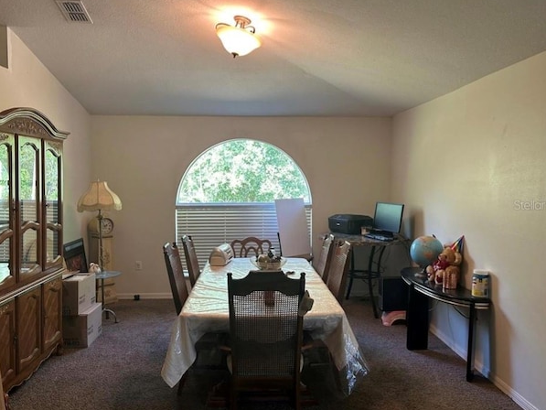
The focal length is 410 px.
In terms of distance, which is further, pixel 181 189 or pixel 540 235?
pixel 181 189

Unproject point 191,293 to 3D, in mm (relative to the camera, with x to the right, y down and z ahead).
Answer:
(-573, 622, 2882)

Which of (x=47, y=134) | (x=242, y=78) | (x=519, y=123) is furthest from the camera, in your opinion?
(x=242, y=78)

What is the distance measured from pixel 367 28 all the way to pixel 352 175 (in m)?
2.69

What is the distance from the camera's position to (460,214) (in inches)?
140

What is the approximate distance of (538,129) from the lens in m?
2.60

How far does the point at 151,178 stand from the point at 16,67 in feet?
6.75

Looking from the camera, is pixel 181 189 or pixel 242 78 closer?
pixel 242 78

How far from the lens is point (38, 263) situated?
128 inches

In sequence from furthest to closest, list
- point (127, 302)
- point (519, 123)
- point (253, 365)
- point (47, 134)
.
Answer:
1. point (127, 302)
2. point (47, 134)
3. point (519, 123)
4. point (253, 365)

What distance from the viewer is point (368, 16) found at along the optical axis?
2.66 m

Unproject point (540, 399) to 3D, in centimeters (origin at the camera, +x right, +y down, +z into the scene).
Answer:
(169, 123, 257)

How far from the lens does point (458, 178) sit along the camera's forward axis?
3.57 m

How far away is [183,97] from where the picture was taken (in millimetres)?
4591

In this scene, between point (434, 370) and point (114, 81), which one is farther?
point (114, 81)

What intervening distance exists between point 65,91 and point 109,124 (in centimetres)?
81

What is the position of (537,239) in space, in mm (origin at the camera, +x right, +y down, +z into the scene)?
(1693, 220, 2597)

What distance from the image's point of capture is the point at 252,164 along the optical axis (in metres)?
5.38

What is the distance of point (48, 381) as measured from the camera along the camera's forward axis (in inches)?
122

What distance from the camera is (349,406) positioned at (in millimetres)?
2715

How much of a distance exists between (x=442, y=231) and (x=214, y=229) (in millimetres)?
2812

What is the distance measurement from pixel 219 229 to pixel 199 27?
2.80m

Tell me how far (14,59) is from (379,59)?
301 cm
